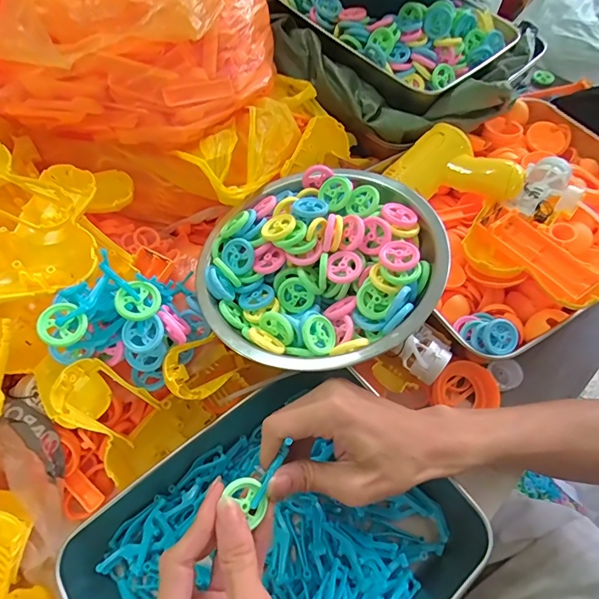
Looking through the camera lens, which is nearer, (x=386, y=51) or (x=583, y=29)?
(x=386, y=51)

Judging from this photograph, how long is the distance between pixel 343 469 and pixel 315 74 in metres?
0.412

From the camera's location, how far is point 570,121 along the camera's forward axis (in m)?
0.475

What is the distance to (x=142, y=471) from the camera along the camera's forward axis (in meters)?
0.342

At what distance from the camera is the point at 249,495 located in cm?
24.8

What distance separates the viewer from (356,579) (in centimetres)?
29.8

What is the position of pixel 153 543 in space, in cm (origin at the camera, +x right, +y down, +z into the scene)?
(-11.1, 18.5, 31.8)

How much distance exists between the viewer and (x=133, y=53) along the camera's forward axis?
0.341 metres

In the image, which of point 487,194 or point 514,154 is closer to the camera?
point 487,194

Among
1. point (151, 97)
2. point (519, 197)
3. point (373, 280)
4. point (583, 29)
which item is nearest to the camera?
point (373, 280)

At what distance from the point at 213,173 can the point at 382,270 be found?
0.157m

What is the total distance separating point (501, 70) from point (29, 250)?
20.52 inches

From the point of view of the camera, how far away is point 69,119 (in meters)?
0.349

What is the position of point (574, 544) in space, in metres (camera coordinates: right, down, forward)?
(0.263, 0.234, 0.391)

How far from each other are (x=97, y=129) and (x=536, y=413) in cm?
43.2

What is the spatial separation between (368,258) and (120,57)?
25.4 cm

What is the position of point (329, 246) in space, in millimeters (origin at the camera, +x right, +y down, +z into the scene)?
(24, -42, 338)

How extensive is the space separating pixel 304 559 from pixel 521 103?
53.1cm

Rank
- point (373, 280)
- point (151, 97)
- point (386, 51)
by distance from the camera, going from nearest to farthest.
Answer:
point (373, 280) → point (151, 97) → point (386, 51)

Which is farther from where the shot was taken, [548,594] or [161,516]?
[548,594]

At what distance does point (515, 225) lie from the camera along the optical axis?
39.0 centimetres

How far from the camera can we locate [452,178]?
1.369ft

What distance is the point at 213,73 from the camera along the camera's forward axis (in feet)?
1.211
